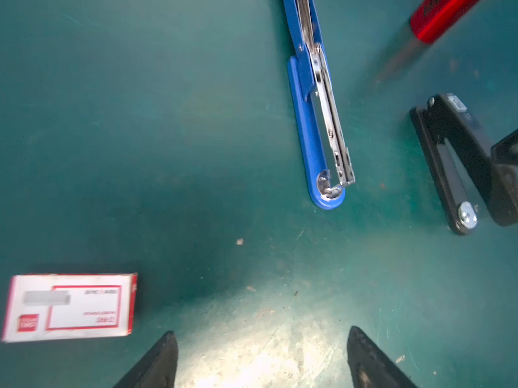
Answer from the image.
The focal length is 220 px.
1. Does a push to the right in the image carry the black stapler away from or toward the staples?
away from
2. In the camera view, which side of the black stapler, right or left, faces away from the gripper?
right
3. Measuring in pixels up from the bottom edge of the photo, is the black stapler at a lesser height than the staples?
no
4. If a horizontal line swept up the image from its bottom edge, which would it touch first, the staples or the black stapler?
the staples
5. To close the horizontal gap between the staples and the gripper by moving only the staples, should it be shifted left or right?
right
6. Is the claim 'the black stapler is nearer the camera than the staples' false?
yes
